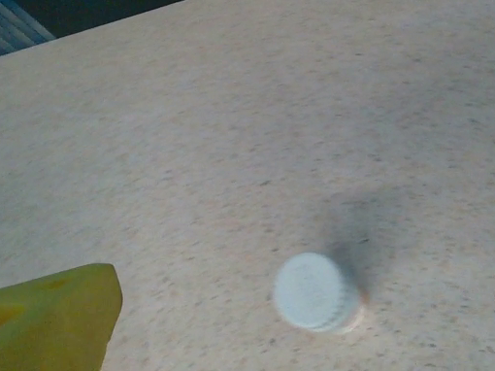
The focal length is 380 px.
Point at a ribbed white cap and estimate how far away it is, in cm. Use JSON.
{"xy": [315, 297], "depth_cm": 20.7}
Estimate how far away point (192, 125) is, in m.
0.402
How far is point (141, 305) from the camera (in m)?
0.325
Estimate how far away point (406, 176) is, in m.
0.310
